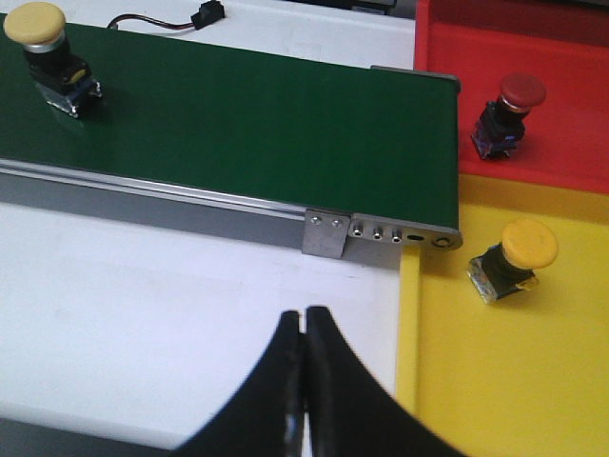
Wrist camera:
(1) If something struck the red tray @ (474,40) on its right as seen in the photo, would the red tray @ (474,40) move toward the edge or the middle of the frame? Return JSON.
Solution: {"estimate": "the middle"}
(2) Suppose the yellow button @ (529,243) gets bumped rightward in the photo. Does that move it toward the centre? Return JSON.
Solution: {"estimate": "no"}
